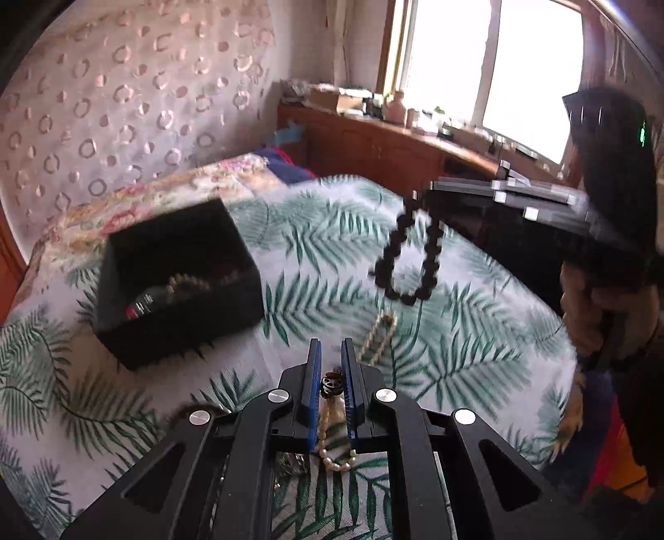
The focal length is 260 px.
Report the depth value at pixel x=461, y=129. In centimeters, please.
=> Roughly 120 cm.
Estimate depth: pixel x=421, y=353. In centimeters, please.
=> Roughly 20 cm.
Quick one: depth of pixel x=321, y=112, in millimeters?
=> Roughly 1490 mm.
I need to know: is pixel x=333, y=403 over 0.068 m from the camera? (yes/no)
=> Yes.
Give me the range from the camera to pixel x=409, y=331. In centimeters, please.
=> Roughly 21 cm.
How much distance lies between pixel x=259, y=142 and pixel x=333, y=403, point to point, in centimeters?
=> Roughly 220 cm.
